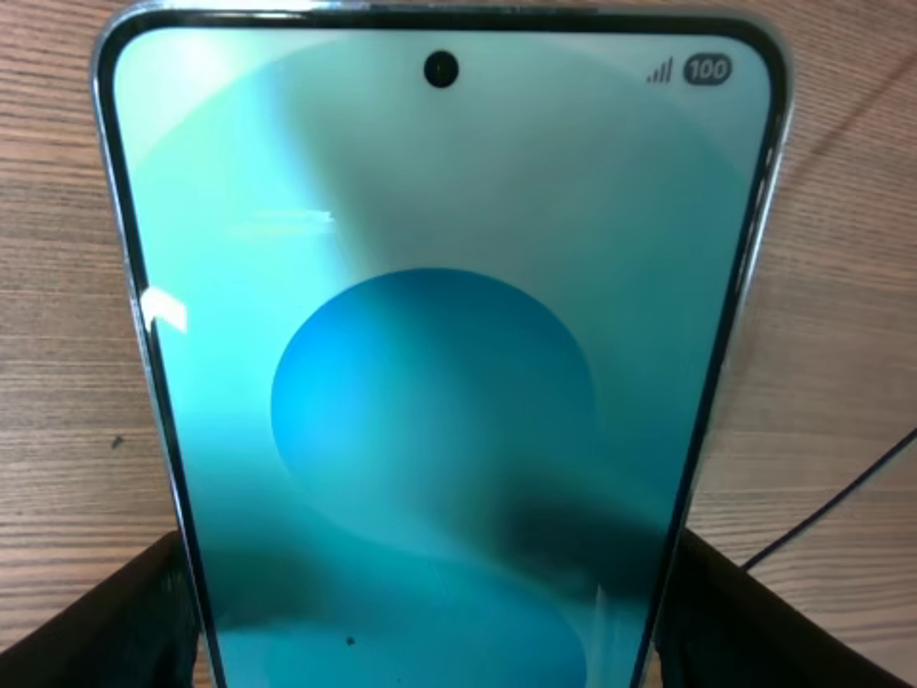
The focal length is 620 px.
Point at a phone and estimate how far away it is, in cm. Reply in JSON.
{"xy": [442, 193], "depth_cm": 6.8}
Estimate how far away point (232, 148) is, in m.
0.07
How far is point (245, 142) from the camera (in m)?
0.07
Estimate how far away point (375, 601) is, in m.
0.09
